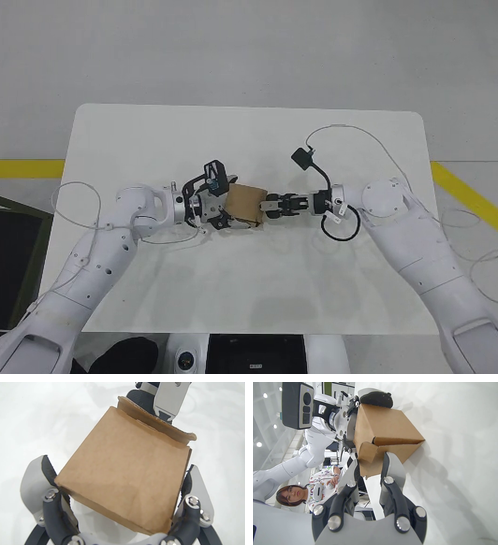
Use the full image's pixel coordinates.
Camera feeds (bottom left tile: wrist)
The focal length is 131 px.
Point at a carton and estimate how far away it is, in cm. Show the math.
Pixel: (132, 455)
Edge pixels: (84, 440), (180, 491)
Size in pixels = √((180 - 84)² + (491 - 440)²) = 109 px
True size ≈ 8.2 cm
Depth = focal length · true size / size in pixels = 131 · 8.2 / 109 = 9.9 cm
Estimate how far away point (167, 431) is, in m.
0.112
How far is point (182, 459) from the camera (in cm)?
10.8
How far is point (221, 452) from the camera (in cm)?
22.9
